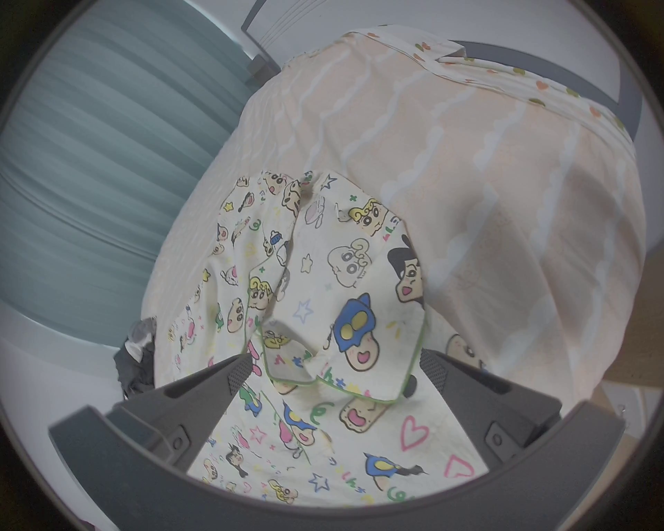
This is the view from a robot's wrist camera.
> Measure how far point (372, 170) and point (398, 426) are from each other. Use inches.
Around 9.0 inches
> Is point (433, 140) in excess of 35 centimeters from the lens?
No
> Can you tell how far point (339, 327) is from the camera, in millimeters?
Around 137 millimeters
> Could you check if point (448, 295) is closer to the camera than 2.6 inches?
No
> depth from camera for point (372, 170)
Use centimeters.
Around 17.4 centimeters
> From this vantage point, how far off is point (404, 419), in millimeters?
Around 96 millimeters
